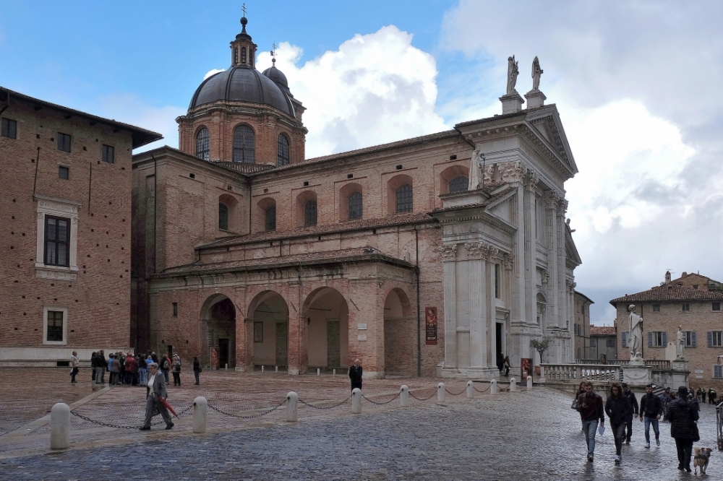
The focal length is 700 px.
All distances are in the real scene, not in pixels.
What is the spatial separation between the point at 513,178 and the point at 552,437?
19.9 meters

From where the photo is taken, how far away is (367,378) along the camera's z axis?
2767cm

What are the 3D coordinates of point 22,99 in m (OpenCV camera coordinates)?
(-13.79, -5.75, 28.59)

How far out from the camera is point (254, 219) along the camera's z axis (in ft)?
137

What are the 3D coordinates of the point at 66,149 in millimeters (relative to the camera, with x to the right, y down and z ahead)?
(-12854, -3981, 30578)

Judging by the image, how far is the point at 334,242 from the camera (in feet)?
108

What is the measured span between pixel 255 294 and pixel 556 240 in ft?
55.1

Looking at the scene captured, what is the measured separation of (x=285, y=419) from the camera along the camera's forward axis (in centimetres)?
1438

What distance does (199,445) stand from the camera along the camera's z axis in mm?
10891

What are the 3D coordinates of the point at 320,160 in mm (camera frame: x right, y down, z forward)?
(-2199, -4300, 37812)

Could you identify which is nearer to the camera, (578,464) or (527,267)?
(578,464)

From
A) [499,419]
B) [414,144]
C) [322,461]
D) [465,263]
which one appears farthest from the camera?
[414,144]

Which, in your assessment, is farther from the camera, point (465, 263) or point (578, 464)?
point (465, 263)

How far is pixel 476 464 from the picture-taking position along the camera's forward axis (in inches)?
393

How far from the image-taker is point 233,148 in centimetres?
4484

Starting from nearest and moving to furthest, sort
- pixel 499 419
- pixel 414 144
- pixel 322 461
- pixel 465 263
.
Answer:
pixel 322 461, pixel 499 419, pixel 465 263, pixel 414 144

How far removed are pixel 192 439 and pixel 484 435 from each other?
538 cm

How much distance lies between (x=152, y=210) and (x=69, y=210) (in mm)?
6480

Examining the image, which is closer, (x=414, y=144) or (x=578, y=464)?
(x=578, y=464)

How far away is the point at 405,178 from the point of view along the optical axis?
3553 cm

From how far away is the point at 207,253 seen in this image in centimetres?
3756

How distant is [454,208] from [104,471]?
72.6ft

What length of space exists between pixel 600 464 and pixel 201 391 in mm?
13432
